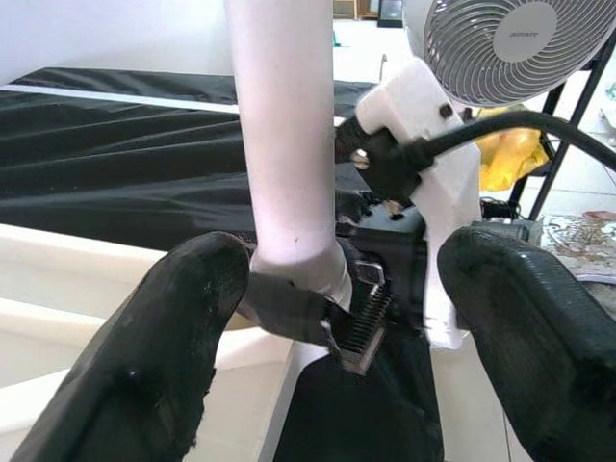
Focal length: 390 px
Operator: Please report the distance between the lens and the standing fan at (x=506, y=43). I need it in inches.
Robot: 19.7 inches
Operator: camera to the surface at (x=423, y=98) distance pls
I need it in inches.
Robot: 5.4 inches
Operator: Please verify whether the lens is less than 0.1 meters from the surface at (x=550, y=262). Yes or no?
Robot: yes
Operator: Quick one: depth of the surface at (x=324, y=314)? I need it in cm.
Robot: 14.9 centimeters
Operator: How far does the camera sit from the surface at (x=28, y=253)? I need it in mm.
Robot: 295 millimeters
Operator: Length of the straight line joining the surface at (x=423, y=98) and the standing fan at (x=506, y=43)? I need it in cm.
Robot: 47.0 centimeters
